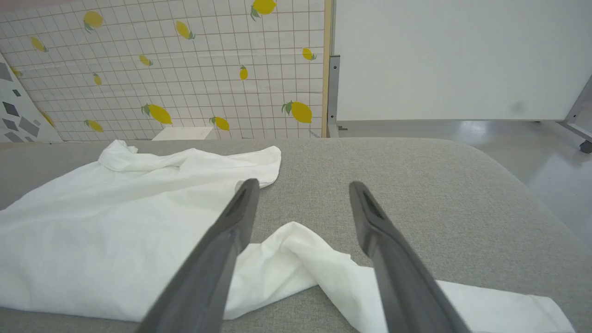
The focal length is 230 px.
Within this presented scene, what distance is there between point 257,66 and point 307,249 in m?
0.75

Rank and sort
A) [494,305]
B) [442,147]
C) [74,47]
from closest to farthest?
1. [494,305]
2. [442,147]
3. [74,47]

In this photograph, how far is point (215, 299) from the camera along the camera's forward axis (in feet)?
0.20

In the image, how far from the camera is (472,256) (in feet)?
0.74

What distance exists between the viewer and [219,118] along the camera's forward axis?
3.106ft

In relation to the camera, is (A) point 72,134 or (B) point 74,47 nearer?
(B) point 74,47

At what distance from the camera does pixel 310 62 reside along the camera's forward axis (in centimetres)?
79.3

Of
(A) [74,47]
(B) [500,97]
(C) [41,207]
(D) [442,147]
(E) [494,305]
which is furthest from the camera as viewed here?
(B) [500,97]

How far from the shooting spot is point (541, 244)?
0.800ft

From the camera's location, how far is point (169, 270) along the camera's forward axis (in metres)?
0.21

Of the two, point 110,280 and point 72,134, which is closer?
point 110,280

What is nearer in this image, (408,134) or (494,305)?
(494,305)

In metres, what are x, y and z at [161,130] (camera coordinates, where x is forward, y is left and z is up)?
(1.000, 0.594, 0.154)

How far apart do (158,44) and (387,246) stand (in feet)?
3.24

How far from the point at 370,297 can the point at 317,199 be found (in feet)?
0.41

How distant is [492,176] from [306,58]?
0.65m

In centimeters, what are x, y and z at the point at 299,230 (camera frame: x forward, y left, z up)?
(23.2, -0.3, -6.6)

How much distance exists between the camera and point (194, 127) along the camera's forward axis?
979 millimetres

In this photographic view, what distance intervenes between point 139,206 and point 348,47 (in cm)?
91.5

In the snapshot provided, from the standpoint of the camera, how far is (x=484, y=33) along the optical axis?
33.29 inches

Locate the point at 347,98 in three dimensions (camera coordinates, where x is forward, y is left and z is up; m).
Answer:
(1.031, -0.235, 0.305)

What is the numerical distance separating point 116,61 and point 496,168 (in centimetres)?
116.8

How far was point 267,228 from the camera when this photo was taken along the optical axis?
9.90 inches
